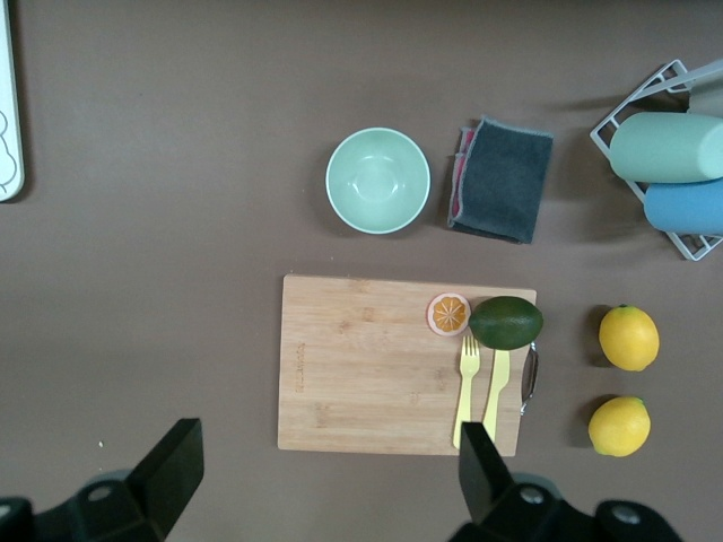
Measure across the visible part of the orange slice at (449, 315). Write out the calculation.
Actual span: about 5.7 cm
Edges: (449, 293), (449, 335)
Span in the image = 335 - 293 = 42 px
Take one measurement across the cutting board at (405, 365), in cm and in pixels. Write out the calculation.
Actual span: about 24.0 cm
Edges: (400, 453), (410, 282)
Span in the image = sqrt((410 - 400)^2 + (453 - 282)^2) = 171 px
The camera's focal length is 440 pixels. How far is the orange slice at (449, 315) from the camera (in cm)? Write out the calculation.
Distance = focal length * actual span / span in the image = 440 * 5.7 / 42 = 59.7 cm
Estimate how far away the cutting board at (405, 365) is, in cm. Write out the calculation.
Distance = focal length * actual span / span in the image = 440 * 24.0 / 171 = 61.8 cm
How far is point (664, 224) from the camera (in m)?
0.502
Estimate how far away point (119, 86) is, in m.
0.529
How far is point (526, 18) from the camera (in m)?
0.538
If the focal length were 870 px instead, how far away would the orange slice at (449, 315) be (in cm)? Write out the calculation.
Distance = focal length * actual span / span in the image = 870 * 5.7 / 42 = 118.1 cm
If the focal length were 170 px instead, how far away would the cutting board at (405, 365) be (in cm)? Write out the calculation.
Distance = focal length * actual span / span in the image = 170 * 24.0 / 171 = 23.9 cm
